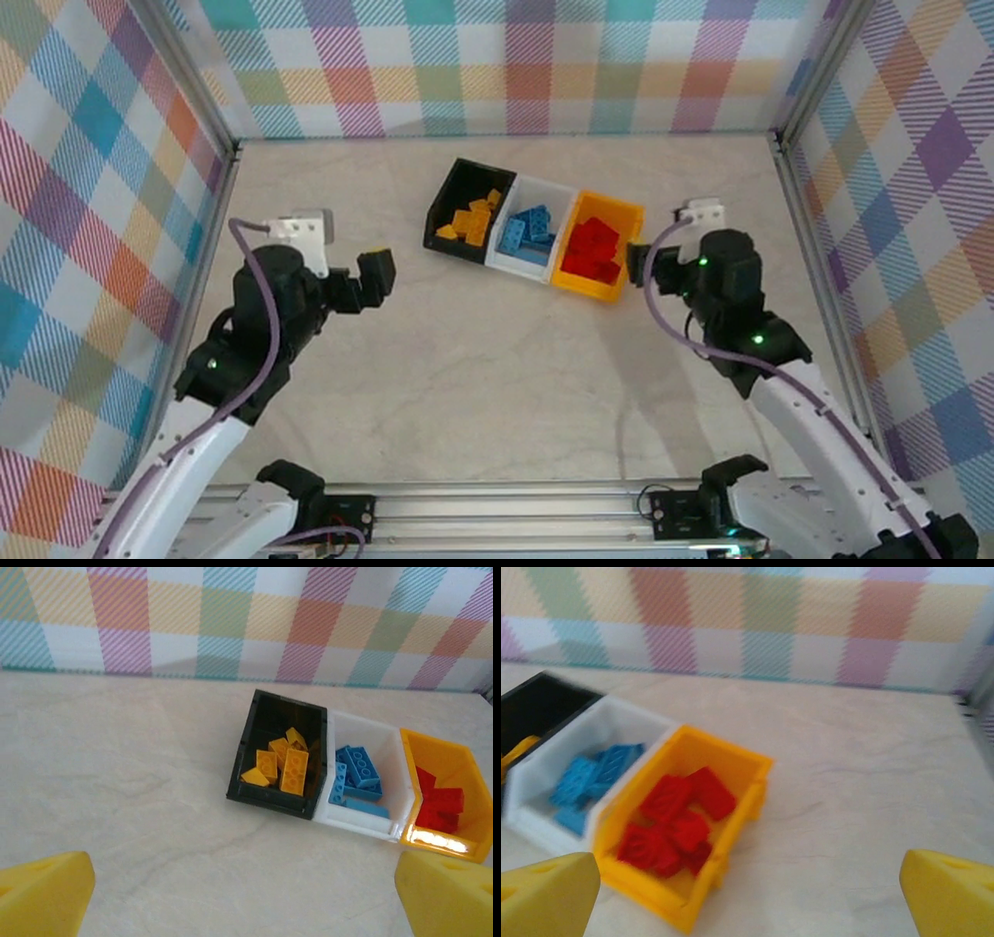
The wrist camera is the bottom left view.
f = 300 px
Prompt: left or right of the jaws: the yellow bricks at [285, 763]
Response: right

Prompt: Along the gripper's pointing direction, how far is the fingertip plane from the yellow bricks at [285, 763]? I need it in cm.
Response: 31.6

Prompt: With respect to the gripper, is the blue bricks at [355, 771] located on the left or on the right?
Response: right

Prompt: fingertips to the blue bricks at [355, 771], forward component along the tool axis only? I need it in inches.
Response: 12.7

